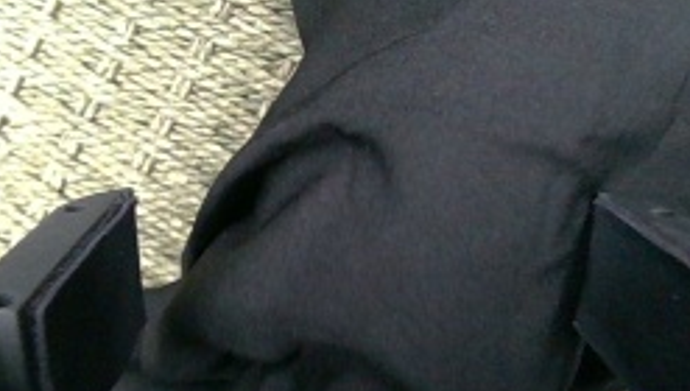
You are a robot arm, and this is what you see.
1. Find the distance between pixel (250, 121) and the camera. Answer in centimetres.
18.5 centimetres
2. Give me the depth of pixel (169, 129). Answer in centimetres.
18.5 centimetres
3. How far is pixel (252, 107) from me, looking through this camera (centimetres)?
18.4 centimetres
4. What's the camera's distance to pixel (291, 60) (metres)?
0.183 metres
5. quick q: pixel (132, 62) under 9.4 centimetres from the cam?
no
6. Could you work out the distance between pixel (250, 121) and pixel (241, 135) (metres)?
0.005 metres
